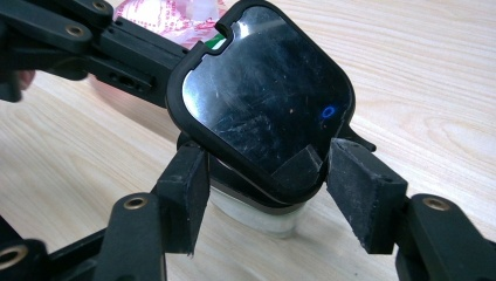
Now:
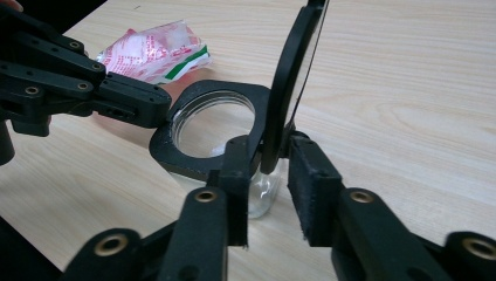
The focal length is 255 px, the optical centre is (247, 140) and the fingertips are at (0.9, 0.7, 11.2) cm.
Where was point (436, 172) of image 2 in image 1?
[492, 206]
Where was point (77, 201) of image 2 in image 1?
[73, 187]
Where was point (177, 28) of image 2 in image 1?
out of view
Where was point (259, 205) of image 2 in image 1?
[286, 226]
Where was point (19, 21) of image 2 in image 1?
out of view
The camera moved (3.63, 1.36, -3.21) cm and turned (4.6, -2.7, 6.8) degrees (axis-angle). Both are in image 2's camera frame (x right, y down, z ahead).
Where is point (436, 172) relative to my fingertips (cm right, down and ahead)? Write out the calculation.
In image 1: (492, 206)
Lens distortion: small
Corrected for the turn = (492, 206) rotated by (-4.6, 2.7, -6.8) degrees = (530, 200)
Parallax in x = 530 - 436 = 94 px
Pixels from centre = 530 - 247 = 283 px
Depth = (focal length * move right - pixels from centre * move ahead) / parallax = (255 * 3.63 - 283 * (-3.21)) / 94 = (925.65 - (-908.43)) / 94 = 1834.08 / 94 = 19.5 cm
Right of the camera ≈ 14.6 cm
Down from the camera ≈ 2.5 cm
Offset = (right, down, depth) - fingertips = (14.6, 2.5, 19.5) - (0.9, 0.7, 11.2) = (13.7, 1.8, 8.3) cm
Between the fingers? no
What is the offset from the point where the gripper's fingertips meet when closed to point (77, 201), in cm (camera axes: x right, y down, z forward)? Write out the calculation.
In image 1: (73, 187)
Lens distortion: small
Corrected for the turn = (73, 187) rotated by (-4.6, 2.7, -6.8) degrees = (94, 226)
Parallax in y = 226 - 201 = 25 px
Pixels from centre = 226 - 140 = 86 px
Depth = (focal length * move down - pixels from centre * move ahead) / parallax = (255 * 1.36 - 86 * (-3.21)) / 25 = (346.8 - (-276.06)) / 25 = 622.86 / 25 = 24.9 cm
Right of the camera ≈ -16.7 cm
Down from the camera ≈ 6.1 cm
Offset = (right, down, depth) - fingertips = (-16.7, 6.1, 24.9) - (0.9, 0.7, 11.2) = (-17.6, 5.4, 13.7) cm
Between the fingers? no
